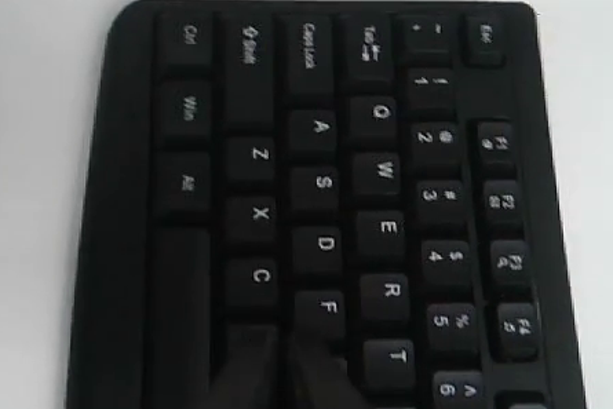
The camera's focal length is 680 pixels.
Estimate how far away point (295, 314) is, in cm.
19.1
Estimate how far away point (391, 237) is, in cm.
19.9
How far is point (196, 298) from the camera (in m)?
0.191
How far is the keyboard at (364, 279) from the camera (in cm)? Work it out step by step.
True size ≈ 14.4 cm
Endpoints: (78, 268), (568, 288)
Size in the image = √((568 − 78)² + (288 − 268)²) = 490 px
Depth = focal length × true size / size in the image = 680 × 14.4 / 490 = 20.0 cm
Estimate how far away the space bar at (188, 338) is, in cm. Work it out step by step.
True size ≈ 1.7 cm
Endpoints: (151, 337), (210, 340)
Size in the image = √((210 − 151)² + (340 − 337)²) = 59 px
Depth = focal length × true size / size in the image = 680 × 1.7 / 59 = 19.6 cm
